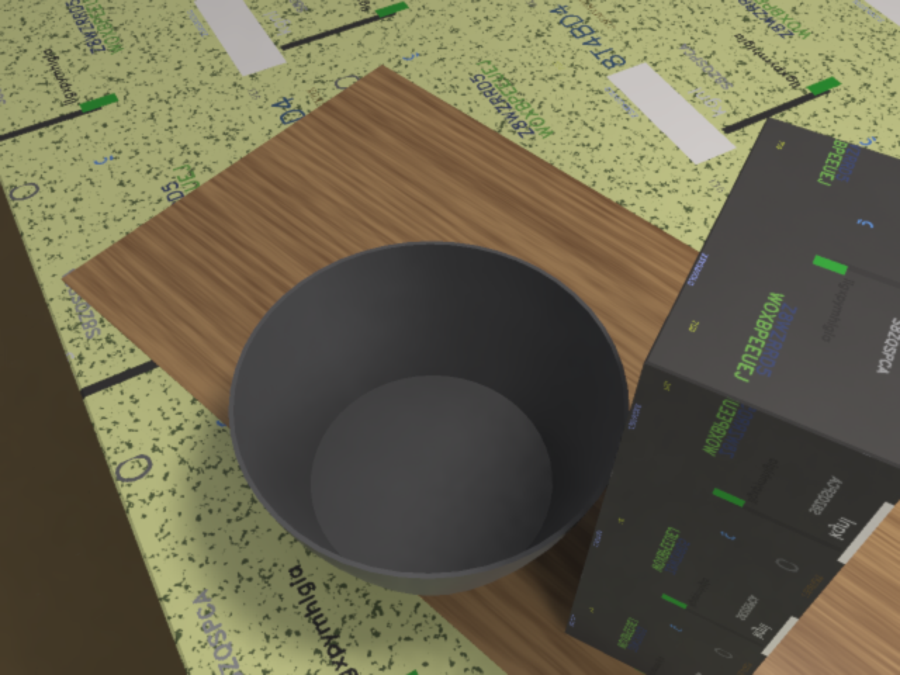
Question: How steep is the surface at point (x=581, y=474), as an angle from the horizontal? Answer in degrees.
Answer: 72

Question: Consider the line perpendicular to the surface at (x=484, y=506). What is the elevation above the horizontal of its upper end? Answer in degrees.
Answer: 90

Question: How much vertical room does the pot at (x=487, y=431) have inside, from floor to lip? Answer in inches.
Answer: 4

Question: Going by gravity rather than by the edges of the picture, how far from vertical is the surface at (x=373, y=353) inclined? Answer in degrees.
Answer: 19

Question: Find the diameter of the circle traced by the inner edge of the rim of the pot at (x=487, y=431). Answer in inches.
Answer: 8

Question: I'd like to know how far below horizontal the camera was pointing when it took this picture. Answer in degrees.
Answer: 53

